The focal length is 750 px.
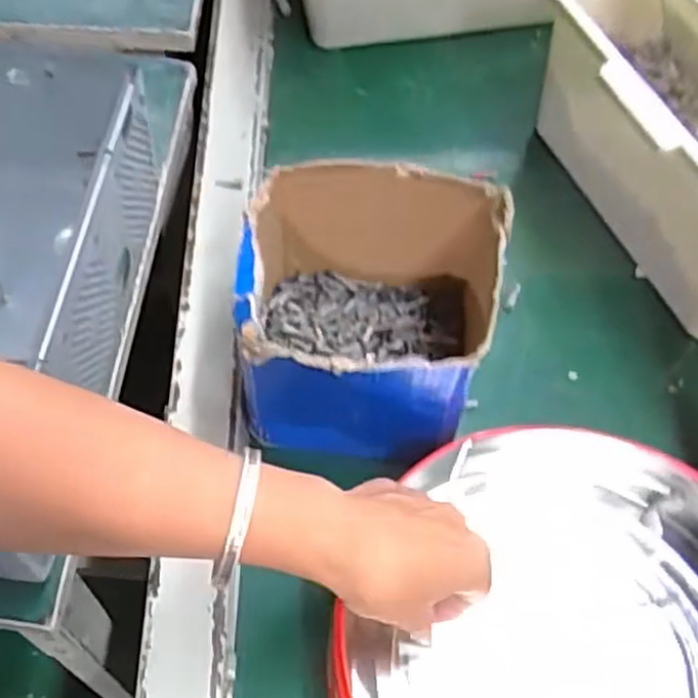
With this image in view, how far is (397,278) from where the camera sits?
0.535 m

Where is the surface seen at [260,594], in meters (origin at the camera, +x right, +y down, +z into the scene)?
(-0.054, 0.150, 0.435)

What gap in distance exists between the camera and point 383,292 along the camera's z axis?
21.40 inches

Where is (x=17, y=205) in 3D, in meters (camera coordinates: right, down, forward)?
(-0.279, -0.116, 0.626)

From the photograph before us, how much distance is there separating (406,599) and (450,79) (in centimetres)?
50.8

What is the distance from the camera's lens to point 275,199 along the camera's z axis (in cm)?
48.8

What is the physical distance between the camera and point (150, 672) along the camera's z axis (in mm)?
389

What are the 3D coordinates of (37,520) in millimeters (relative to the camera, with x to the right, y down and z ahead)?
(-111, 61, 249)

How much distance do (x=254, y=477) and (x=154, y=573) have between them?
16.3cm

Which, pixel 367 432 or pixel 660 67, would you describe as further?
pixel 660 67

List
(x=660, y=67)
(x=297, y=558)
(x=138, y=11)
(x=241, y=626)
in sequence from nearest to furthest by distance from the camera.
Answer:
1. (x=297, y=558)
2. (x=241, y=626)
3. (x=660, y=67)
4. (x=138, y=11)

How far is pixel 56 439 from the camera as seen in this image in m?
0.249

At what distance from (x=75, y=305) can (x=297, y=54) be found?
387 millimetres

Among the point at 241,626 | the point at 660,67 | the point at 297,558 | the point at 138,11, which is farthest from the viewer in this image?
the point at 138,11

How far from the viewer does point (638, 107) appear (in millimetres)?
532

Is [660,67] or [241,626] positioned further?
[660,67]

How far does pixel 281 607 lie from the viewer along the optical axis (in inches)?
17.10

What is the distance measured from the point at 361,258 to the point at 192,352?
13.6 cm

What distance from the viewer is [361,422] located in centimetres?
44.8

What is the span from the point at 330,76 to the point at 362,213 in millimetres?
272

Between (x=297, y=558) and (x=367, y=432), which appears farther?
(x=367, y=432)

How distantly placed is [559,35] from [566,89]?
3.4 centimetres

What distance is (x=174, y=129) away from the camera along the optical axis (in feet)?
2.107
